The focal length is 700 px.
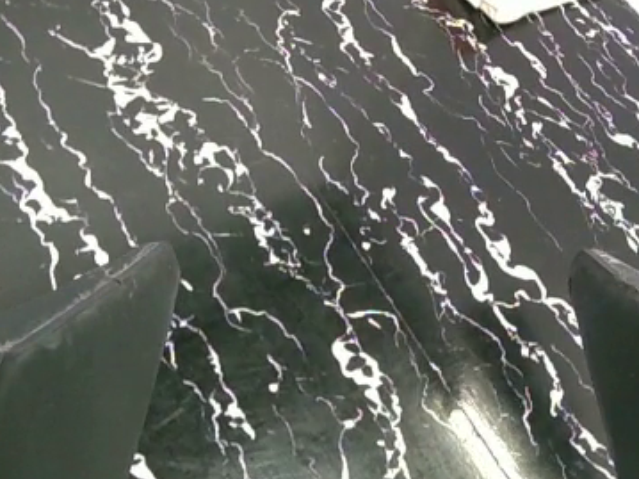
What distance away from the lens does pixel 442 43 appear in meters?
0.691

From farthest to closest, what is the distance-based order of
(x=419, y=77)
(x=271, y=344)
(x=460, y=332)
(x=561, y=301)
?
(x=419, y=77)
(x=561, y=301)
(x=460, y=332)
(x=271, y=344)

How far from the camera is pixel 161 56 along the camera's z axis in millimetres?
597

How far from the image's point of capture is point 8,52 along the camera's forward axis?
563mm

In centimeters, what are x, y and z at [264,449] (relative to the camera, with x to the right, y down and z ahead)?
(-3.5, 13.6, 47.0)

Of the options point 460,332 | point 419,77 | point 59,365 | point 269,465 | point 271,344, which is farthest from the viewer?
point 419,77

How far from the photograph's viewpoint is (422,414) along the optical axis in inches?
19.94

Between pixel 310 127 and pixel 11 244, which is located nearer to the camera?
pixel 11 244

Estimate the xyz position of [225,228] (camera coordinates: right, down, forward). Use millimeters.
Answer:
(-70, -9, 538)

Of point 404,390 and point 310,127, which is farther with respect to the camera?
point 310,127

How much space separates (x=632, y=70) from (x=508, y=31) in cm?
15.8

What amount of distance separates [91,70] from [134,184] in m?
0.114

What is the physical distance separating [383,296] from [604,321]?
1.357 feet

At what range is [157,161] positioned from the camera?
0.550 m

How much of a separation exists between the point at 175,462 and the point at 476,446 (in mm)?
208

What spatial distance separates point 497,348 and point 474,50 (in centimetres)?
32.1

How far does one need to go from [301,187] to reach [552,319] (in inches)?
9.24

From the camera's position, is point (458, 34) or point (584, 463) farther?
point (458, 34)

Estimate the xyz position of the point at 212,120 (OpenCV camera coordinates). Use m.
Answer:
(-0.088, -0.100, 0.580)

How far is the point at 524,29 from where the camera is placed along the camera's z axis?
28.90 inches

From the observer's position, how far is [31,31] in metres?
0.578

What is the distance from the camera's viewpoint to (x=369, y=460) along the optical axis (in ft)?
1.584

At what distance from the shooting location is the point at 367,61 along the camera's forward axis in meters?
0.655
